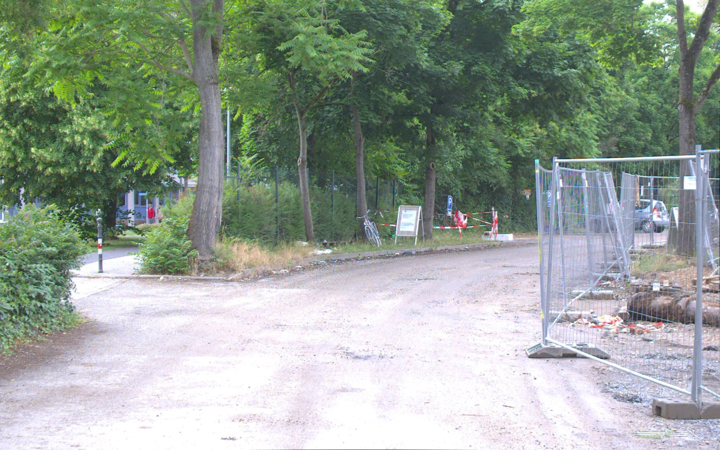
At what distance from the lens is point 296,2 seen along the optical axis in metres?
25.4

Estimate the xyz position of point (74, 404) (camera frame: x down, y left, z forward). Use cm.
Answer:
(136, 211, 956)

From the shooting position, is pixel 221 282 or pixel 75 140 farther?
pixel 75 140

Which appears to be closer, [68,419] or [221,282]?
[68,419]

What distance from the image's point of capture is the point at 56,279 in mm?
14458

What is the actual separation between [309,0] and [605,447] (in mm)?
20325

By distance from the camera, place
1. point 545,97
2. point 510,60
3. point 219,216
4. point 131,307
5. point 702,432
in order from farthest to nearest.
point 545,97 > point 510,60 > point 219,216 > point 131,307 > point 702,432

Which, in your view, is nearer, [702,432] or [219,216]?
[702,432]

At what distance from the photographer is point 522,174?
5467 cm

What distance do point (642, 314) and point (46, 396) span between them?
926 cm

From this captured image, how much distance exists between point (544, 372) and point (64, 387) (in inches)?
172

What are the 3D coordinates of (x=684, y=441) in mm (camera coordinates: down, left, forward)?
(1480, -2202, 8655)

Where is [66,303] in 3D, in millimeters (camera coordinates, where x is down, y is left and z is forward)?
(962, 3374, 14884)

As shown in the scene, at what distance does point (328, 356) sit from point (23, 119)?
27781 millimetres

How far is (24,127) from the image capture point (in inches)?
1489

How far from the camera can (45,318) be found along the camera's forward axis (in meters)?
14.1

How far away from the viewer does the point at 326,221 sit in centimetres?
3293

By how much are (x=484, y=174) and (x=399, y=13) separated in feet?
83.6

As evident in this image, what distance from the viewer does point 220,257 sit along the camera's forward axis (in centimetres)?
2388

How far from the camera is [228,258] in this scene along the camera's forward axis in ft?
78.7

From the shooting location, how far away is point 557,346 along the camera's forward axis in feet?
42.6

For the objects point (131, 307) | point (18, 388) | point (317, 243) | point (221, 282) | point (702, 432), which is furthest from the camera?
point (317, 243)

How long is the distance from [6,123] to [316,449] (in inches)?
1261
